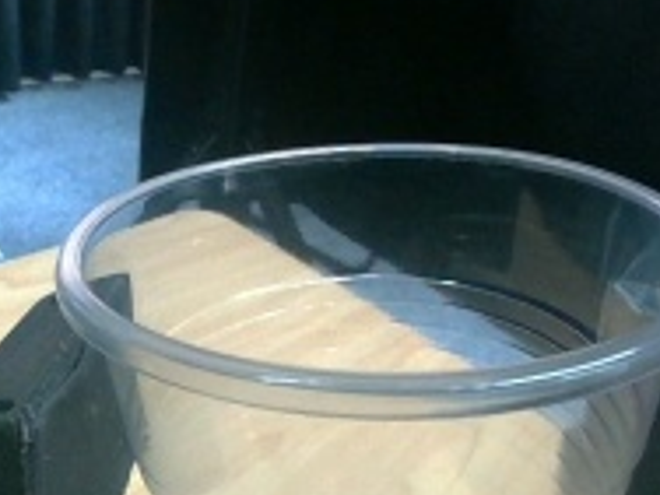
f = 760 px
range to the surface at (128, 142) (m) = 2.1
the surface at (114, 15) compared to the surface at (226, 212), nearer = surface at (226, 212)
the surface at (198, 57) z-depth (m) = 1.4
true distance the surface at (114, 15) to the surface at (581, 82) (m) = 1.7
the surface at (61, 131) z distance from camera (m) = 2.1
